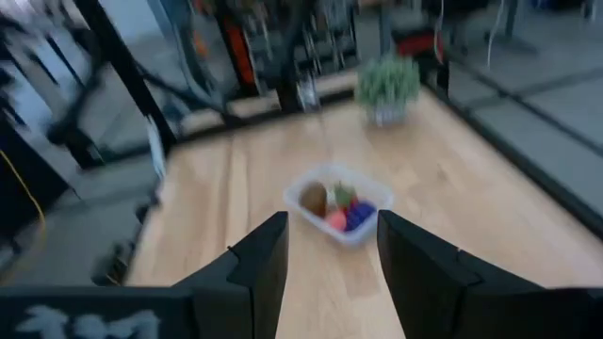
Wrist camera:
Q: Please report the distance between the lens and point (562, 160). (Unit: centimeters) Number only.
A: 162.4
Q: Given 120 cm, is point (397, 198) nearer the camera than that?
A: Yes.
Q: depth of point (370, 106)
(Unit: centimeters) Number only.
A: 68.8
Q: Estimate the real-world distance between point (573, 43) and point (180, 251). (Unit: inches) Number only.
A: 136.4
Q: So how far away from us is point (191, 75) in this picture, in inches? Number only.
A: 86.9
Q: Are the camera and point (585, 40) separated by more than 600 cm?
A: No.
